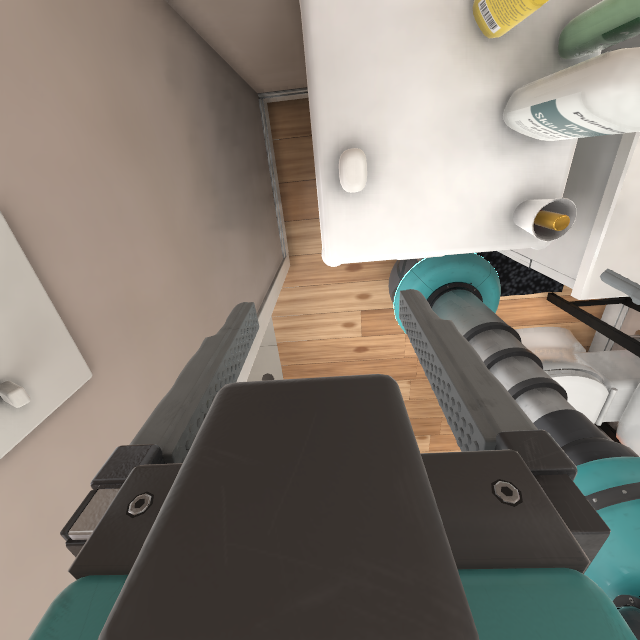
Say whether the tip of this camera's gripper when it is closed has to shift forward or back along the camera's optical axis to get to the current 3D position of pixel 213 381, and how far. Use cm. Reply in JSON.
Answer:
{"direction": "back", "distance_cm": 6.1}

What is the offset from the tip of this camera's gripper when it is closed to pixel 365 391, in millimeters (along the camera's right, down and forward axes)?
(3, 17, -122)

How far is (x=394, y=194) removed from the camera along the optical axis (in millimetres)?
430

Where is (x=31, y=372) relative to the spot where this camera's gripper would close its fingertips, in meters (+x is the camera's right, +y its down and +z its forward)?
(-0.201, 0.042, 0.033)

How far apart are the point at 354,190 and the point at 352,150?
0.153ft

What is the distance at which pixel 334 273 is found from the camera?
53.70 inches

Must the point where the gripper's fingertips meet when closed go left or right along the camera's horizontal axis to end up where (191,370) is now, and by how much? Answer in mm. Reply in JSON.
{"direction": "left", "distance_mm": 52}

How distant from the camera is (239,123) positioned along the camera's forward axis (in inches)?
29.60

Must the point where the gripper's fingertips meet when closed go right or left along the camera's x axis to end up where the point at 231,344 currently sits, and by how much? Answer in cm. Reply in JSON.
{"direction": "left", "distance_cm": 4.2}

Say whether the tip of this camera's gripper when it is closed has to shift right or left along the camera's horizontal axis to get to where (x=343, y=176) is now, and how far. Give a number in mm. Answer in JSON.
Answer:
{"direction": "right", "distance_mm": 27}

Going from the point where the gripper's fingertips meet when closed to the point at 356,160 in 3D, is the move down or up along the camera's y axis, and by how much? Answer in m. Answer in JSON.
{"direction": "up", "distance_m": 0.196}

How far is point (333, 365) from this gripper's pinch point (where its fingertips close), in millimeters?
1463

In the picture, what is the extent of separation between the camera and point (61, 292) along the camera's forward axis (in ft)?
0.77

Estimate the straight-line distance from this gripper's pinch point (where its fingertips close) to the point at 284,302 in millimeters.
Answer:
1285

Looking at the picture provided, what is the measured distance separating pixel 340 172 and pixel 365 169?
0.106 feet

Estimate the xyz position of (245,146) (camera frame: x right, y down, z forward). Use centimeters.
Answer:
(-20.0, -46.6, 79.2)

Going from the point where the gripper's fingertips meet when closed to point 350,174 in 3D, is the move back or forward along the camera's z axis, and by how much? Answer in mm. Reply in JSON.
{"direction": "forward", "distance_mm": 213}

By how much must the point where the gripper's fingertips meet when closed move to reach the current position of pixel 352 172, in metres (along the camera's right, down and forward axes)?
(0.038, -0.184, 0.212)

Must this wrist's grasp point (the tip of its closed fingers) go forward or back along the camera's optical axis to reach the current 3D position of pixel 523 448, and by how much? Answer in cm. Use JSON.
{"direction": "back", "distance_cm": 10.0}
